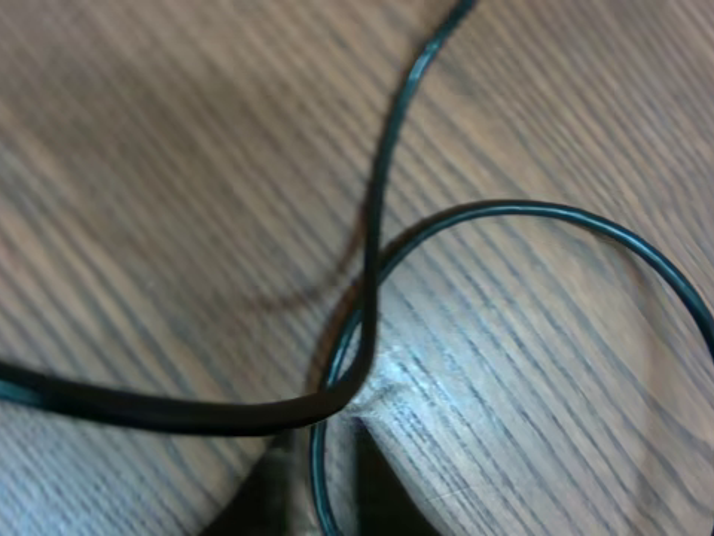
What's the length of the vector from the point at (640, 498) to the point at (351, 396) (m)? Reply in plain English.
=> Between the point at (640, 498) and the point at (351, 396), the distance is 0.106 meters.
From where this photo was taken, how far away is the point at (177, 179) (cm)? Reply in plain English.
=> The point at (177, 179) has a depth from the camera of 14.3 centimeters.
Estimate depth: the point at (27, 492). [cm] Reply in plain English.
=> From the lens, the point at (27, 492) is about 13.1 centimeters away.
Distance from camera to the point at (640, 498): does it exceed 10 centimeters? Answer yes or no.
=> yes
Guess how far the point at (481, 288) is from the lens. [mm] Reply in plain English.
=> Measured from the camera, the point at (481, 288) is 160 millimeters away.
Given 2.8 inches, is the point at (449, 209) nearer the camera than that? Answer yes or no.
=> no
